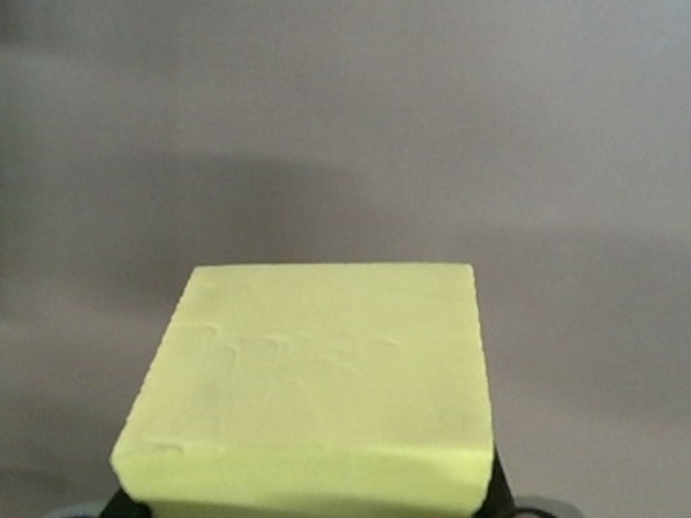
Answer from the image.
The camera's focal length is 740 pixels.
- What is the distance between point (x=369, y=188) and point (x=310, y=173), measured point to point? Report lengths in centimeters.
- 2.3 cm
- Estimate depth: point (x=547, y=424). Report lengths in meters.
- 0.316 m
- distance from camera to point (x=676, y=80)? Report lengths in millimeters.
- 246 mm
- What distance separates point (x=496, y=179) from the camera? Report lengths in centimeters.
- 27.2 cm
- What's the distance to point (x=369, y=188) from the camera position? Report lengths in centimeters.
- 28.2 cm
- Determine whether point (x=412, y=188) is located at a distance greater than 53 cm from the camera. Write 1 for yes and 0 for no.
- 0
